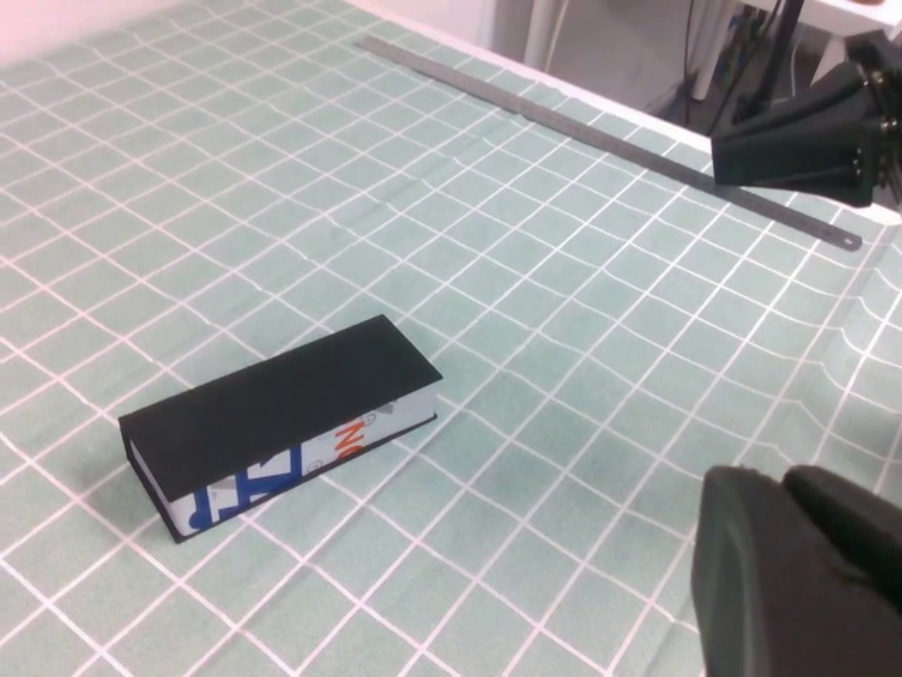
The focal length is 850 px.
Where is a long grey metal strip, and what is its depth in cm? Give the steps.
Location: (563, 119)
Endpoints: (360, 39), (860, 247)
Apparent span = √((860 − 360)² + (247 − 39)²) = 542 px
Actual span ≈ 52.2 cm
Depth = focal length × actual span / apparent span = 850 × 52.2 / 542 = 81.9 cm
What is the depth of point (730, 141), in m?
0.417
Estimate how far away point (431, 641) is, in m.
0.422
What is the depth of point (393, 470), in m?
0.494
